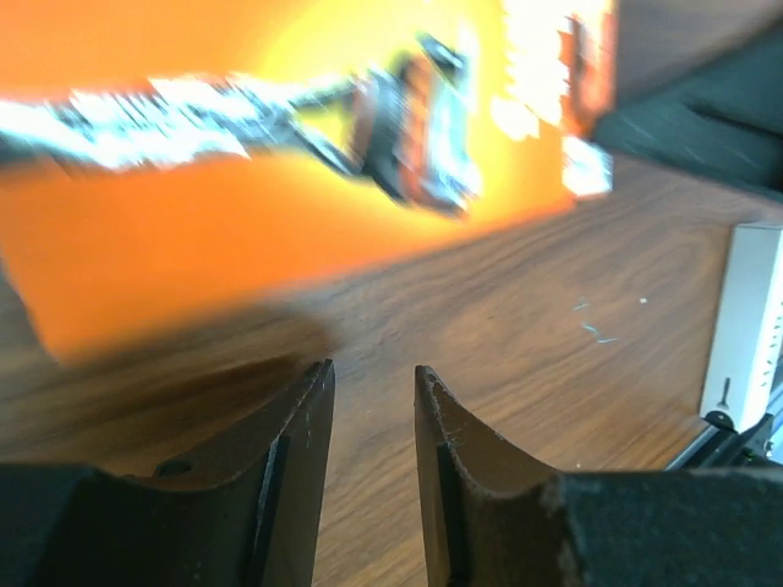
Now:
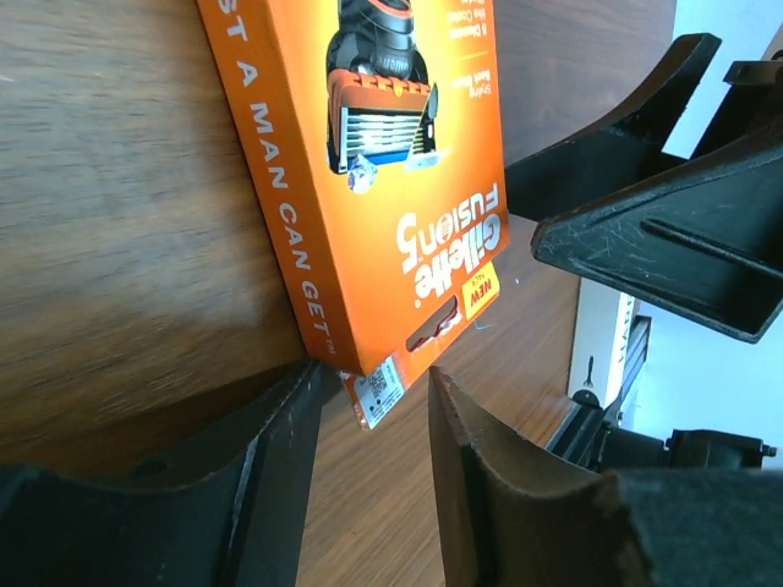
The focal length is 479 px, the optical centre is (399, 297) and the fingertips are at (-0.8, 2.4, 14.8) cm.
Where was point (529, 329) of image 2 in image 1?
[655, 345]
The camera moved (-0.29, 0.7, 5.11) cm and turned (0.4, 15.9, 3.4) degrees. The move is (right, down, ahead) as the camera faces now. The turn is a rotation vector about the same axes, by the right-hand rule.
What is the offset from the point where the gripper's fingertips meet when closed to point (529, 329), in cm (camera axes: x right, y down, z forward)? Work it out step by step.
Match in image 1: (655, 345)
Lens distortion: small, but the parallax is too slight for a reliable depth
Depth by eye ≈ 31.4 cm
Right of the camera = (x - centre x) × depth / focal length = (529 - 399) × 31.4 / 479 = 8.5 cm
Down from the camera = (y - centre y) × depth / focal length = (329 - 297) × 31.4 / 479 = 2.1 cm
Offset = (right, down, depth) - fingertips = (8.5, 2.1, 31.4) - (-0.8, 2.4, 14.8) = (9.3, -0.3, 16.6) cm
Is that point where the fingertips would close? no
